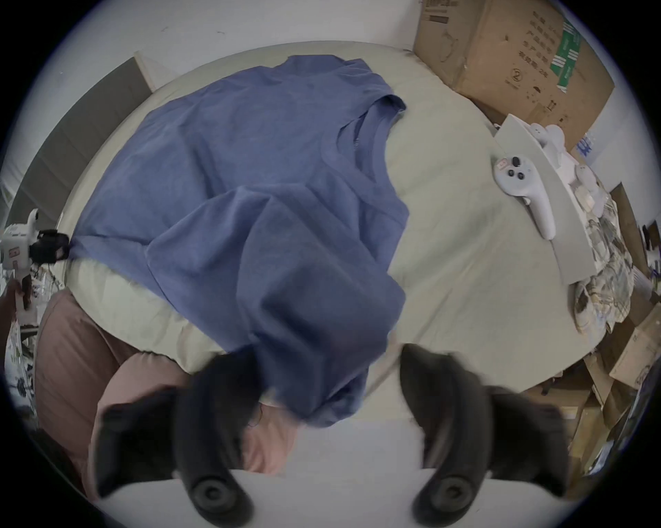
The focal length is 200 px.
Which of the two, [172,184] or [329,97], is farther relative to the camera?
[329,97]

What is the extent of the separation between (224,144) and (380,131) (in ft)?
0.792

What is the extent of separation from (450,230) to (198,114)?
50.9 cm

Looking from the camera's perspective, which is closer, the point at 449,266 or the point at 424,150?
the point at 449,266

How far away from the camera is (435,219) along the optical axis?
0.160 m

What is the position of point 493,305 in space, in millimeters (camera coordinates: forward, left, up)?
(134, -148, -37)

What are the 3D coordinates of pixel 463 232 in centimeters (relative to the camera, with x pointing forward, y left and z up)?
(15.6, -12.6, 3.0)

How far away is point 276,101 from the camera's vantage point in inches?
10.71

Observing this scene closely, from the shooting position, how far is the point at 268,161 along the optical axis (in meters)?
0.238

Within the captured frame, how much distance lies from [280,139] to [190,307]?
25.8 centimetres

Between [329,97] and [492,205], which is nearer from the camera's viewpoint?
[492,205]

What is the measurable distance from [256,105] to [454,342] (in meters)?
0.459

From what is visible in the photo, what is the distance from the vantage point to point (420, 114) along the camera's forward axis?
0.710 feet

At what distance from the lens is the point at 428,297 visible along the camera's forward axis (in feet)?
0.465

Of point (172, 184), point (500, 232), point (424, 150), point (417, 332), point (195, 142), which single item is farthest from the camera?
point (195, 142)

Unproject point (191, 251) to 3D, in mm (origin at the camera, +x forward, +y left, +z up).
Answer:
(190, 161, 15)

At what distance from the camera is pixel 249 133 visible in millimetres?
254

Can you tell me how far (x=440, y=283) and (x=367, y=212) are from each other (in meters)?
0.110

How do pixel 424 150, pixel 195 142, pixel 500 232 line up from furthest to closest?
pixel 195 142 → pixel 424 150 → pixel 500 232

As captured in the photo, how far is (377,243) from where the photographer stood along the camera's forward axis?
0.175 m

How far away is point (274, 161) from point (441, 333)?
0.278 m

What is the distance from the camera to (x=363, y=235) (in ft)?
0.663

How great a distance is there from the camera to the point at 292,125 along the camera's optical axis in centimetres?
25.5
